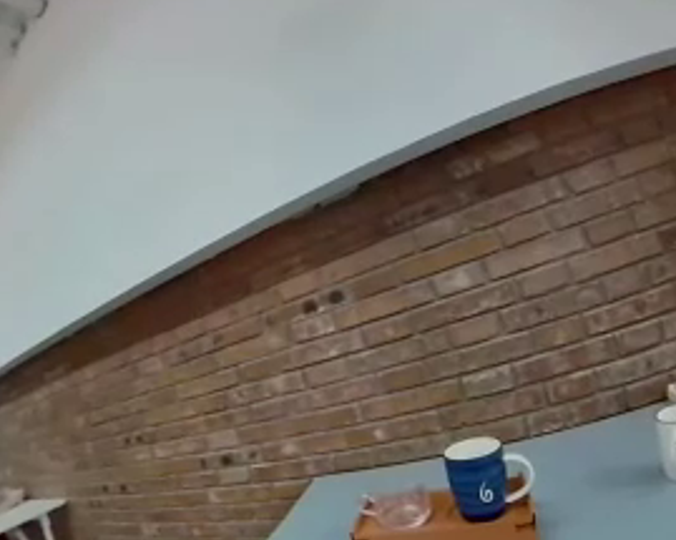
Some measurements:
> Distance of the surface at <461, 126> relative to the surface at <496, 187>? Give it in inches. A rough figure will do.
6 in
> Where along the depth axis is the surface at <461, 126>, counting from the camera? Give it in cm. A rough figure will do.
84 cm
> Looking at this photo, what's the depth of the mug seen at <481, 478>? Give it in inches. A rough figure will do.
17 in
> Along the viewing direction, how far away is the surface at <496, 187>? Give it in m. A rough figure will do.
0.92 m
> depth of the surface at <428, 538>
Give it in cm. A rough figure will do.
44 cm
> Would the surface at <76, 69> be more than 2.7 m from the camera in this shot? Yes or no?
no
